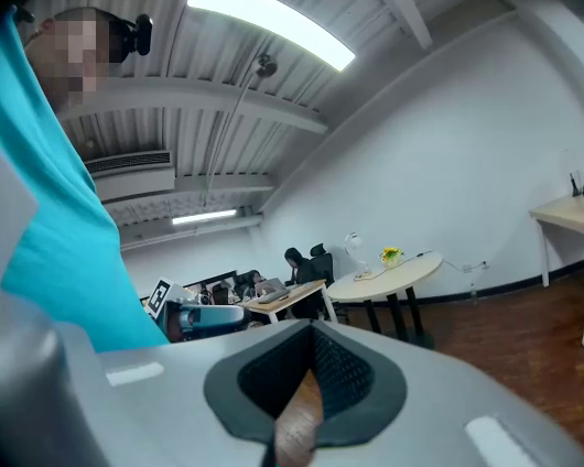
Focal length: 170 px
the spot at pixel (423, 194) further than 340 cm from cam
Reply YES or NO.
NO
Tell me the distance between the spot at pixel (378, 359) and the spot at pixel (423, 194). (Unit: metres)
roughly 2.124 m
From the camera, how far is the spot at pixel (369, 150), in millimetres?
roughly 2023 mm
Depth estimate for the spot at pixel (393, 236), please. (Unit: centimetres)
roughly 190.9 cm
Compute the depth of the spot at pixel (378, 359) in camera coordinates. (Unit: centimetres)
roughly 5.9 cm
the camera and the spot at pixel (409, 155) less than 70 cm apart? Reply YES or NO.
NO
